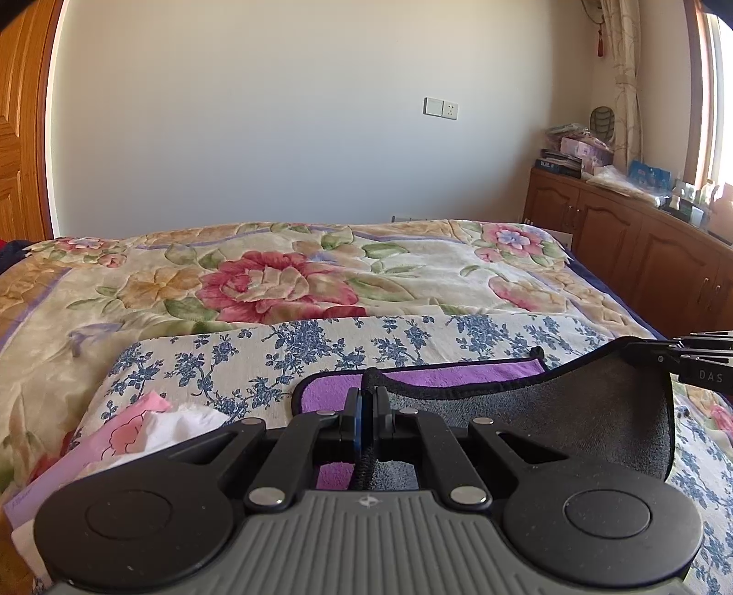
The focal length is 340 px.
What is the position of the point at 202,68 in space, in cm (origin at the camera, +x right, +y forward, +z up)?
(-71.3, 103.4, 106.1)

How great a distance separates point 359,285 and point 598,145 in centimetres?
155.6

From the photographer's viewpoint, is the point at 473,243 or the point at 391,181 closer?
the point at 473,243

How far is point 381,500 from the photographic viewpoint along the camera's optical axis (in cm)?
5.9

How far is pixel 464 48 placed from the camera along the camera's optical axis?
1217mm

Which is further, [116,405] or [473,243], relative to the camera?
[473,243]

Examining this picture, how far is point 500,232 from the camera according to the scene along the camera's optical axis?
882 millimetres

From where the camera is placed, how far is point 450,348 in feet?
1.315

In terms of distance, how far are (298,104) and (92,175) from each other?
1.049 metres

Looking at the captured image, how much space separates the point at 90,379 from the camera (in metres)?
0.298

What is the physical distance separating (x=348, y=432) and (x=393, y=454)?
1.6cm

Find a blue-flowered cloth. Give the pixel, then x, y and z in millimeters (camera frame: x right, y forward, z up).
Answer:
(256, 353), at (-124, 360, -40)

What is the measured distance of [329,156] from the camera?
139.6cm

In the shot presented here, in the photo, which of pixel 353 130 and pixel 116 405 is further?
pixel 353 130

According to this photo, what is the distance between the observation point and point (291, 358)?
35.9cm

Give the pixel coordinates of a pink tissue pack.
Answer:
[115,444]

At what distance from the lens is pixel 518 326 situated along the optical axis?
1.506 ft

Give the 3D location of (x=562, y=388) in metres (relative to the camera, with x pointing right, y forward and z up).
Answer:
(0.142, 0.219, -0.053)

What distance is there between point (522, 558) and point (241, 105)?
1586 mm
